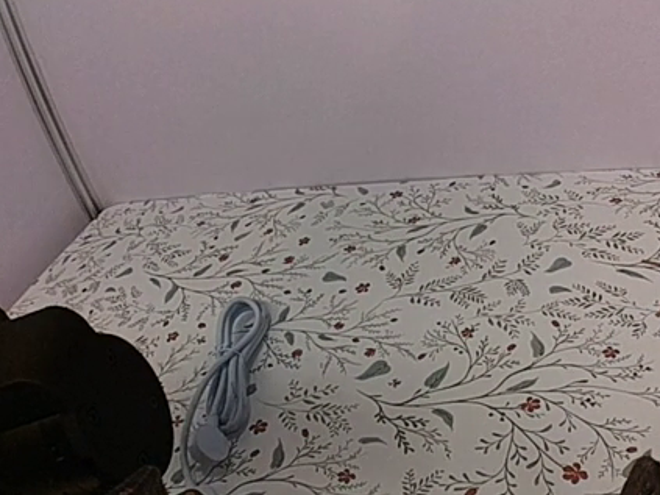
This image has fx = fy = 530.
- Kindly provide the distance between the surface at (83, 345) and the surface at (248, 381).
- 37.2 centimeters
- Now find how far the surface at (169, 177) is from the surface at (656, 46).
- 79.2 centimeters
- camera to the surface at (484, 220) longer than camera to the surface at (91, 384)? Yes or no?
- Yes
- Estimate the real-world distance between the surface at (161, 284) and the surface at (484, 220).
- 44.1 centimeters
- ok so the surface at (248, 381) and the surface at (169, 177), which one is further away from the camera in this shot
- The surface at (169, 177)
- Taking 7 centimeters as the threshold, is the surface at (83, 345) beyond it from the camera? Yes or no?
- Yes
